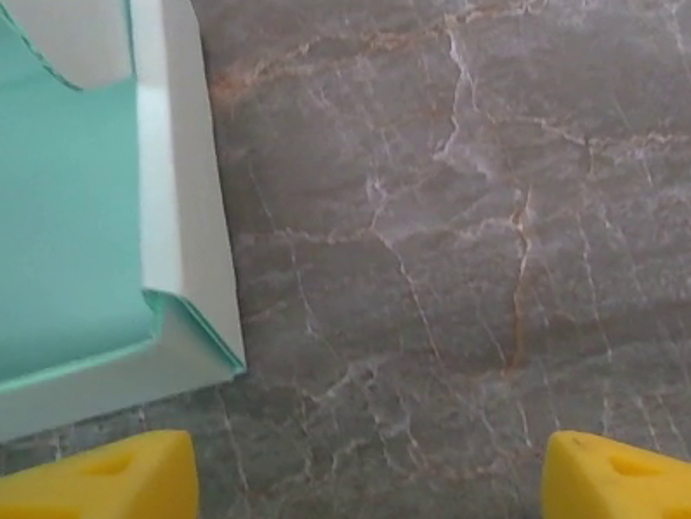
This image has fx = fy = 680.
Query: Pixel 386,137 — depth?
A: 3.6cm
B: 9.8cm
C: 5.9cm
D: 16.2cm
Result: D
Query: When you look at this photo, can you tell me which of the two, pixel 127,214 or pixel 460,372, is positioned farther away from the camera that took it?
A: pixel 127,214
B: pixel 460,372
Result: A
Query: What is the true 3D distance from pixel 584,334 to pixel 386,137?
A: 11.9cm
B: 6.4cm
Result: B
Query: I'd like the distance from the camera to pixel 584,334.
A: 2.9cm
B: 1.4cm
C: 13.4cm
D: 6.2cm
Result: C
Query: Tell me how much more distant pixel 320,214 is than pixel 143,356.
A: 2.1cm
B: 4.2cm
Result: B
